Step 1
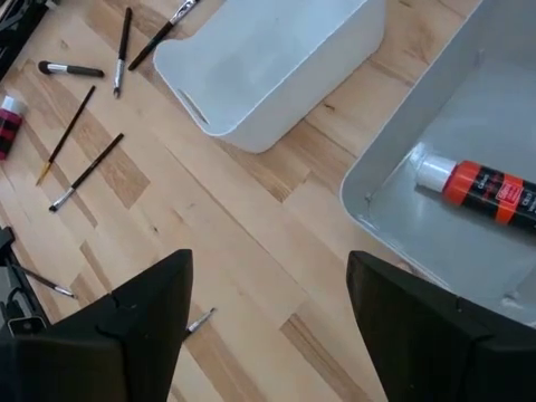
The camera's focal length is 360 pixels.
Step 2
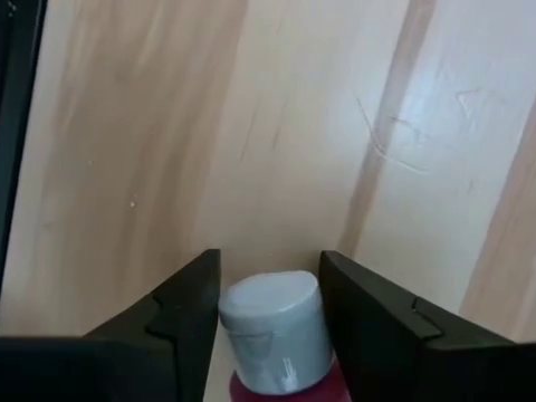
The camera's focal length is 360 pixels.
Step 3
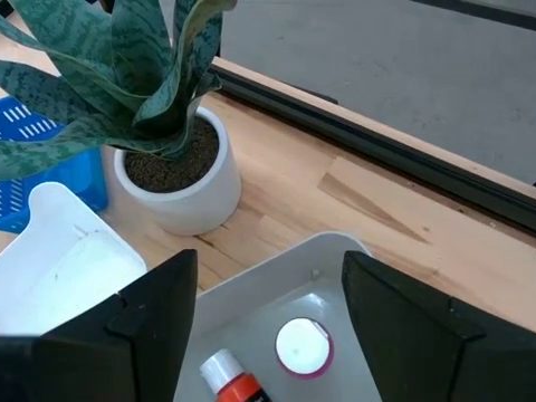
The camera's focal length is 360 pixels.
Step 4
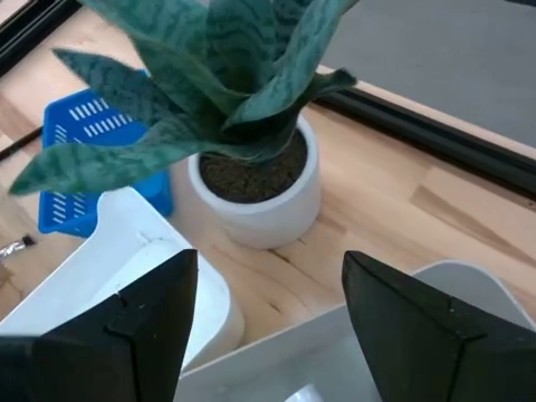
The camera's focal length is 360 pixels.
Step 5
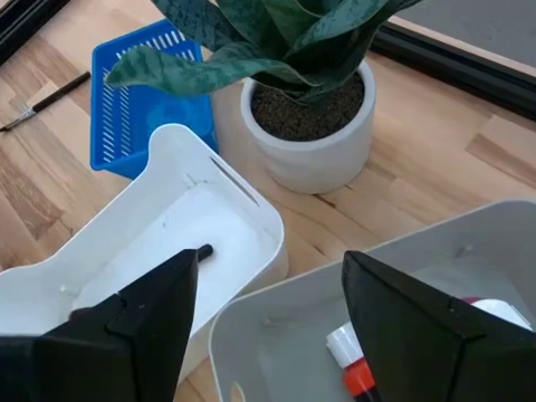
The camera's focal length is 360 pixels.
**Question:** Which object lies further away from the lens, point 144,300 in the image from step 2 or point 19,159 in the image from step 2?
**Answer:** point 19,159 in the image from step 2

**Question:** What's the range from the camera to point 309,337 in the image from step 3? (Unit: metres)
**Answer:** 0.189 metres

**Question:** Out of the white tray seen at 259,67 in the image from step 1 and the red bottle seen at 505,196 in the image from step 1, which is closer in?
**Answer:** the red bottle

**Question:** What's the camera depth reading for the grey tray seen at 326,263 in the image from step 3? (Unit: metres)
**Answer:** 0.273 metres

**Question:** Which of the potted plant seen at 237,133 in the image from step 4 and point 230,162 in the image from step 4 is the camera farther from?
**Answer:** point 230,162 in the image from step 4

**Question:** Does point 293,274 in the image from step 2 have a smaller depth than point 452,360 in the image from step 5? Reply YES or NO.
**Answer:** NO

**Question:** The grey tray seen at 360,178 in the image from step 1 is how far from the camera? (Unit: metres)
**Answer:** 0.288 metres

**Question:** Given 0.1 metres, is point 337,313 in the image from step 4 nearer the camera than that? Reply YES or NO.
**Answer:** NO

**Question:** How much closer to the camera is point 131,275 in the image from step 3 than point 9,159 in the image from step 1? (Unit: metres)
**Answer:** 0.227 metres

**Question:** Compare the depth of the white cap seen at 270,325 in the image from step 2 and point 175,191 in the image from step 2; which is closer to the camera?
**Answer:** the white cap seen at 270,325 in the image from step 2

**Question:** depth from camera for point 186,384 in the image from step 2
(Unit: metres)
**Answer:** 0.066 metres

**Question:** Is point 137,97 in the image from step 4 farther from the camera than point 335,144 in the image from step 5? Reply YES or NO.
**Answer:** NO

